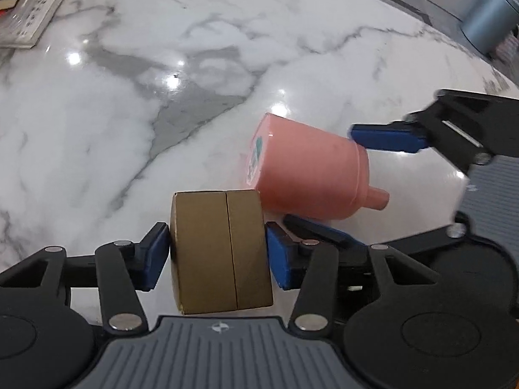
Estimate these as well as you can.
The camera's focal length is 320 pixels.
<question>Determine whether the small brown cardboard box is narrower than 6 centimeters. Write 1 for yes and 0 for no.</question>
<answer>1</answer>
<question>How far does the small brown cardboard box at pixel <219, 251> sit from the pink bottle at pixel <306, 171>? Use a full sentence.</question>
<answer>The small brown cardboard box at pixel <219, 251> lies at a distance from the pink bottle at pixel <306, 171> of about 7 centimeters.</answer>
<question>Of the two, the pink bottle and the small brown cardboard box, which one is farther back? Use a full sentence.</question>
<answer>In terms of distance to the camera, between the pink bottle and the small brown cardboard box the larger belongs to the pink bottle.</answer>
